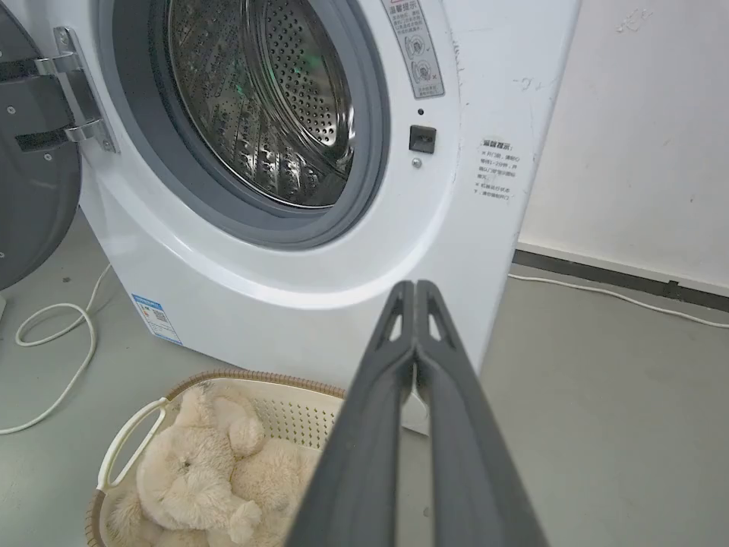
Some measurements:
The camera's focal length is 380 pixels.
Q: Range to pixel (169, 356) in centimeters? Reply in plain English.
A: About 75.5 cm from the camera.
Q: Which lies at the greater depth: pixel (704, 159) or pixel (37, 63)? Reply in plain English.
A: That's pixel (704, 159).
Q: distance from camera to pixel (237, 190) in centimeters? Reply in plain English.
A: Somewhere near 55.0 cm.
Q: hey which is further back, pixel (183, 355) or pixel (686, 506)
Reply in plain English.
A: My answer is pixel (183, 355).
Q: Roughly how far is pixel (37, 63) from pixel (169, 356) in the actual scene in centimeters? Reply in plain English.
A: Roughly 51.5 cm in a straight line.
